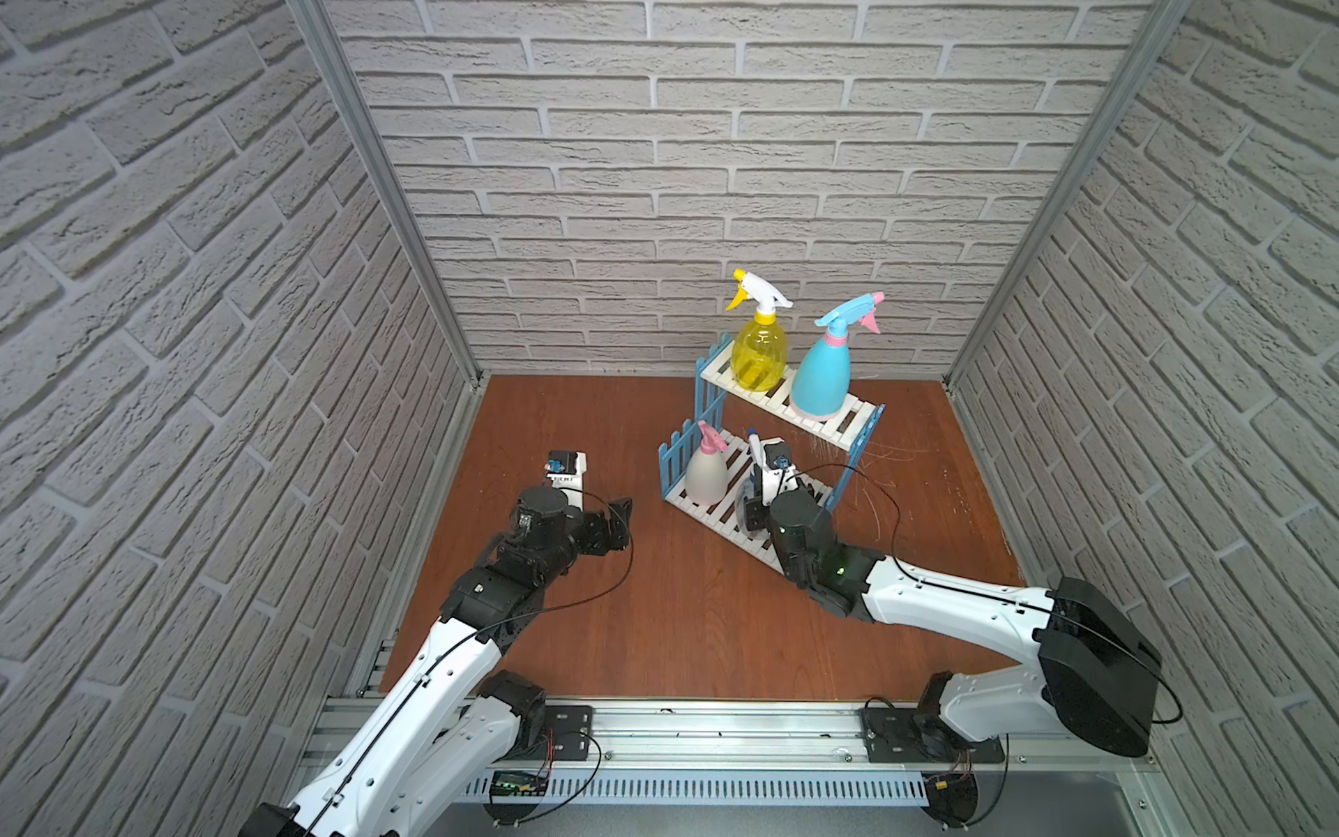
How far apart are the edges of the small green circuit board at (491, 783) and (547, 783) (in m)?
0.09
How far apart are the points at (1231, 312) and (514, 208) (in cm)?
107.9
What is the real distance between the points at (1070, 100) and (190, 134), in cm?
119.1
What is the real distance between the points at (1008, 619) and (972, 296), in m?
0.83
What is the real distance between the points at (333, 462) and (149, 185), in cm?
40.5
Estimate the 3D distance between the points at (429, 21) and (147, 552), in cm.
76.4
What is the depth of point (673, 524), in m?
0.97
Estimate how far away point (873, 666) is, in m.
0.82
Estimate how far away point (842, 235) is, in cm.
98.7
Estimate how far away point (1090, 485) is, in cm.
84.4
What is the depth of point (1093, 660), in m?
0.43
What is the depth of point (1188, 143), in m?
0.68
